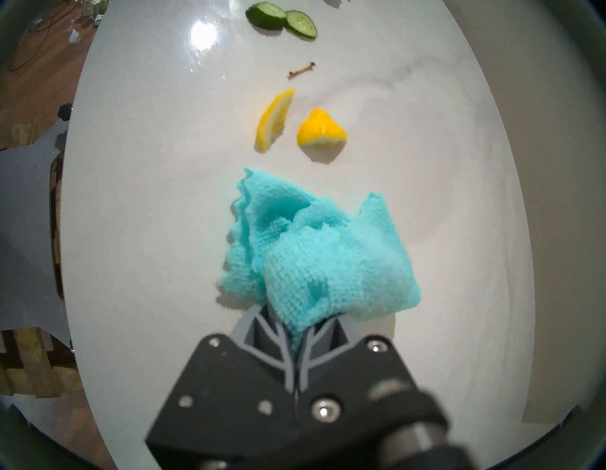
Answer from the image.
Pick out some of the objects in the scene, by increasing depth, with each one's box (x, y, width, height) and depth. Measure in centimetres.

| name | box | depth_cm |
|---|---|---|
| yellow lemon wedge | [256, 88, 39, 65] | 12.4 |
| green cucumber slice | [245, 2, 42, 28] | 13.2 |
| yellow lemon wedge | [297, 108, 51, 38] | 13.7 |
| green cucumber slice | [286, 10, 31, 29] | 15.3 |

